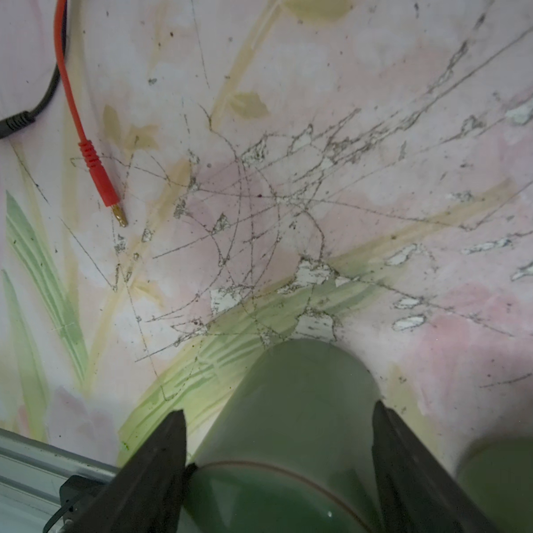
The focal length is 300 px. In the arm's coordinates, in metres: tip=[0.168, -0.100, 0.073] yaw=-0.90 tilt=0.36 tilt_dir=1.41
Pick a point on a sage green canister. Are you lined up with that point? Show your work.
Sage green canister: at (264, 467)
Going straight down, the gripper lands at: (281, 428)
Gap right in the image ≈ -0.001 m
Gap up in the image ≈ -0.001 m
Image right, in the arm's axes = (cos(yaw), sin(yaw)) = (cos(-0.90), sin(-0.90)) = (0.622, -0.783)
Image up, in the arm's axes = (-sin(yaw), cos(yaw)) = (0.783, 0.622)
Move = gap right × image right + gap up × image up = -0.001 × (0.622, -0.783) + (-0.001) × (0.783, 0.622) = (-0.001, 0.000) m
Goal = tip + move = (0.168, -0.100) + (-0.001, 0.000) = (0.167, -0.100) m
Length of the move = √((-0.001)² + 0.000²) = 0.001 m
Lined up (within 0.02 m)? 0.001 < 0.02, so yes
